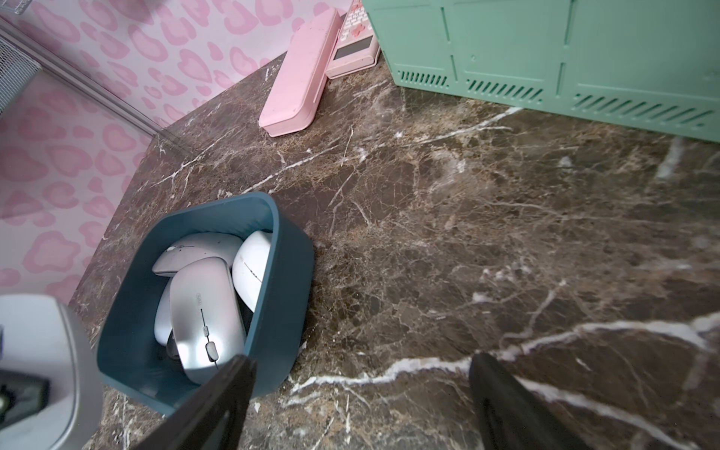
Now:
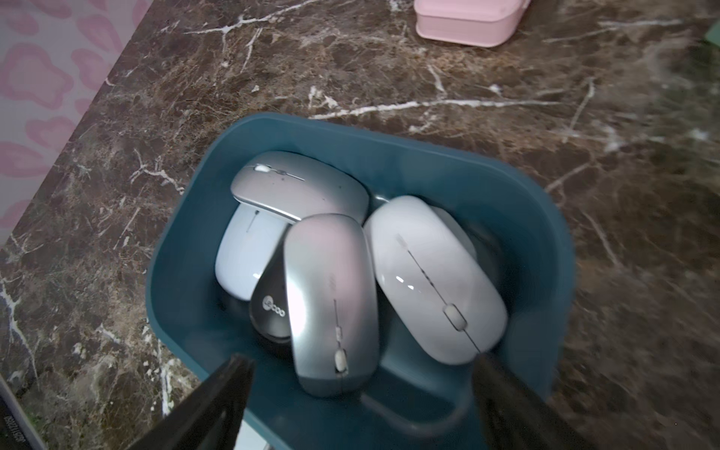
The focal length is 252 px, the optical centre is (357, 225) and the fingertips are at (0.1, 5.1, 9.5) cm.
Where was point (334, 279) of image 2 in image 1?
[199, 296]
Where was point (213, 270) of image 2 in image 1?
[153, 334]
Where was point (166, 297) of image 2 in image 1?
[112, 355]
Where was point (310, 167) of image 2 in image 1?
[201, 237]
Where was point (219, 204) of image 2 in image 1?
[153, 286]
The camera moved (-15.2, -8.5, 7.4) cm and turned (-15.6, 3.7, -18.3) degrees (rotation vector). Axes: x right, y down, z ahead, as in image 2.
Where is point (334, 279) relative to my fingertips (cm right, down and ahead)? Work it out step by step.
Match in image 1: (199, 296)
Lens distortion: small
With the camera's turn undone = (199, 296) rotated by (15.6, -3.7, 18.3) degrees = (174, 171)
Disparity in x = 174 - 334 = -160 px
Pixels from centre = 174 - 357 = -183 px
Depth = (focal length * move right - pixels from centre * move ahead) / disparity = (252 * (-15.2) - (-183) * 7.4) / (-160) = (-3830.4 - (-1354.2)) / (-160) = -2476.2 / (-160) = 15.5 cm
Right of the camera: about -1.4 cm
Down from the camera: about 3.1 cm
Offset = (right, down, depth) - fingertips = (-1.4, 3.1, 15.5) - (0.1, 5.1, 9.5) = (-1.5, -2.0, 6.0) cm
Between the fingers? no
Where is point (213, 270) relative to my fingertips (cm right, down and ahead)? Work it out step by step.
Match in image 1: (153, 334)
Lens distortion: small
With the camera's turn undone = (153, 334) rotated by (15.6, -3.7, 18.3) degrees = (121, 194)
Disparity in x = 121 - 213 = -92 px
Pixels from centre = 121 - 357 = -236 px
Depth = (focal length * move right - pixels from centre * move ahead) / disparity = (252 * (-15.2) - (-236) * 7.4) / (-92) = (-3830.4 - (-1746.4)) / (-92) = -2084 / (-92) = 22.7 cm
Right of the camera: about -13.0 cm
Down from the camera: about 3.7 cm
Offset = (right, down, depth) - fingertips = (-13.0, 3.7, 22.7) - (0.1, 5.1, 9.5) = (-13.1, -1.4, 13.2) cm
Between the fingers? no
